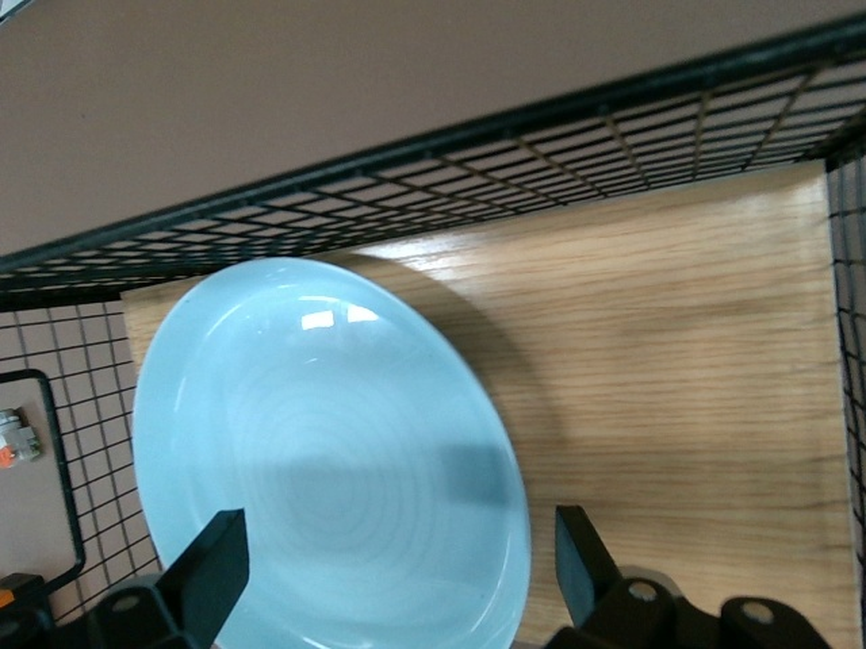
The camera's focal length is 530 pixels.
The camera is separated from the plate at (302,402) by 8 inches.
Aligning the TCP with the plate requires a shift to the left.
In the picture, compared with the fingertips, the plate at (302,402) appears higher.
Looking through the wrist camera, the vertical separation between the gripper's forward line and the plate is 1 inch up.
